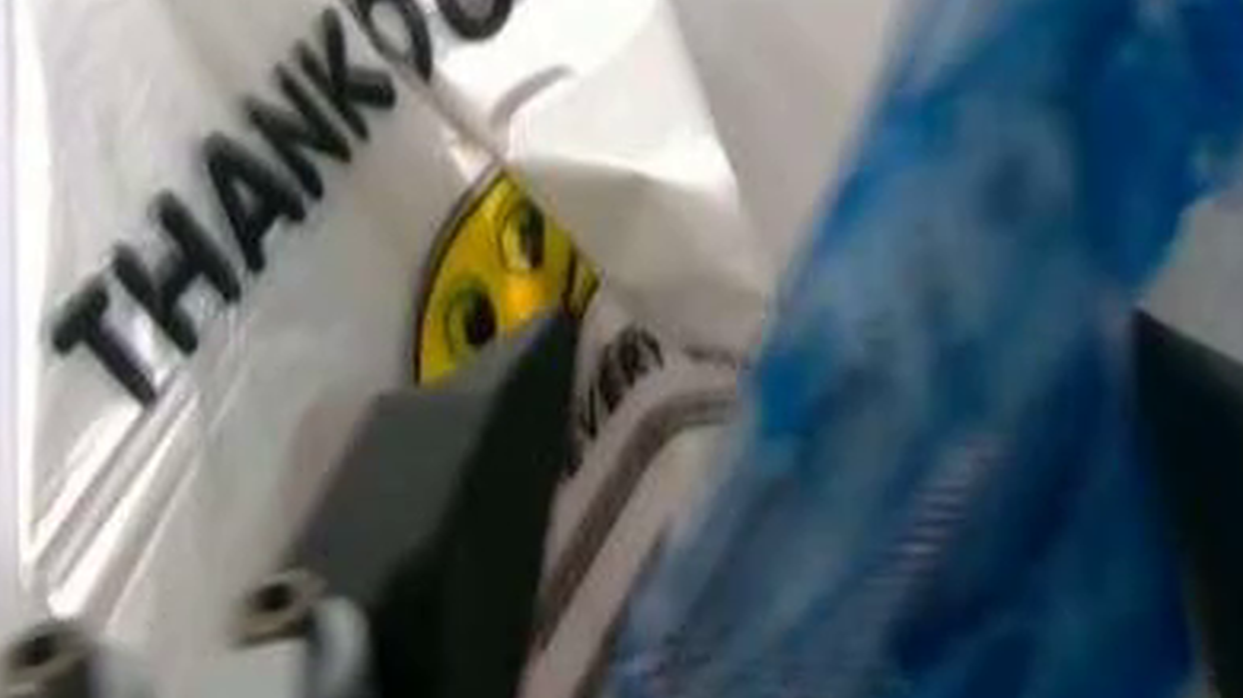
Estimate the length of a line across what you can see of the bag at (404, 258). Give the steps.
Real size ≈ 22.0 cm
Opposite edges: (18, 316), (740, 208)
Size in the image = √((740 - 18)² + (316 - 208)²) = 730 px
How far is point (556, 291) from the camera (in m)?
0.40
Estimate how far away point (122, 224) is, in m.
0.32
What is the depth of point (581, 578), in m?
0.42
